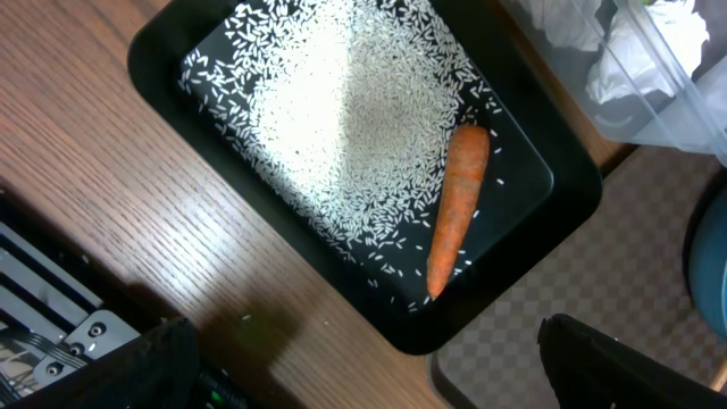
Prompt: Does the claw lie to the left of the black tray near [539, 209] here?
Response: Yes

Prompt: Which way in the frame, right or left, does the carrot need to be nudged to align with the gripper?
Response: Left

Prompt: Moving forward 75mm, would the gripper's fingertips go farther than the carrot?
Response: No

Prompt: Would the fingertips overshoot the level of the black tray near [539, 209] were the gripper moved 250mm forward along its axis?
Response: Yes

